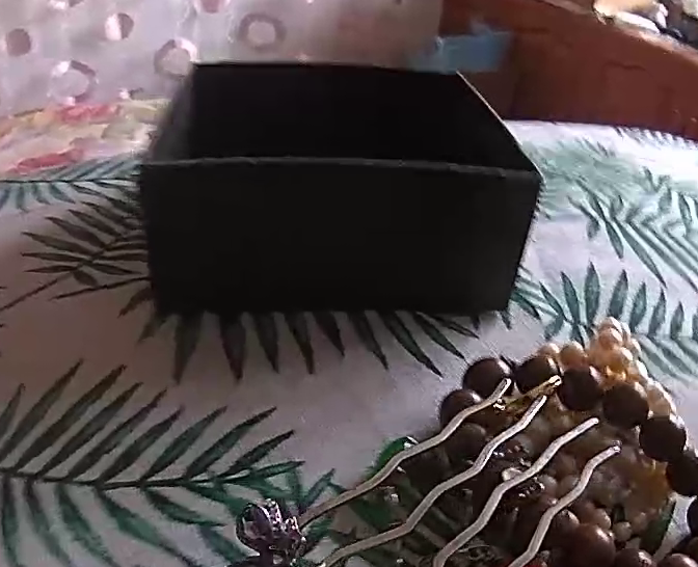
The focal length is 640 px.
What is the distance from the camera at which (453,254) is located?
8.41 inches

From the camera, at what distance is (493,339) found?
21.9cm

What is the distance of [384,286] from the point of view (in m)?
0.219

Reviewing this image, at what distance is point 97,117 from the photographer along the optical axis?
125.0 cm

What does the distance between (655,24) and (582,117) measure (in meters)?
0.377

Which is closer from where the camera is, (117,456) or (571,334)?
(117,456)

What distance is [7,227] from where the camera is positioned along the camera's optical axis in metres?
0.272

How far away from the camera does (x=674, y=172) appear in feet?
1.306

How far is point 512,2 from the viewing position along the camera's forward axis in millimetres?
1854

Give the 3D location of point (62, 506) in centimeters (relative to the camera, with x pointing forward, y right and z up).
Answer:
(14.8, -7.6, -5.5)

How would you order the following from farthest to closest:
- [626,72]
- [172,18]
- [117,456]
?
[172,18]
[626,72]
[117,456]

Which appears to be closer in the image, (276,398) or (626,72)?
(276,398)

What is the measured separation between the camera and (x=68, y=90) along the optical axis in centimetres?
184.0

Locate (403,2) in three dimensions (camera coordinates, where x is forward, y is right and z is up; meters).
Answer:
(2.105, 0.177, 1.008)

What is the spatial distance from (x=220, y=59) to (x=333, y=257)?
6.516 ft

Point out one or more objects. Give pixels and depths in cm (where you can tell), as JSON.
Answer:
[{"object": "black box", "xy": [336, 199], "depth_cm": 19.9}, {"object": "wooden bead bracelet", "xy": [642, 491]}]

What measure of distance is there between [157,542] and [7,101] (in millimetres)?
2032

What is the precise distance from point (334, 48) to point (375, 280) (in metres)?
2.063
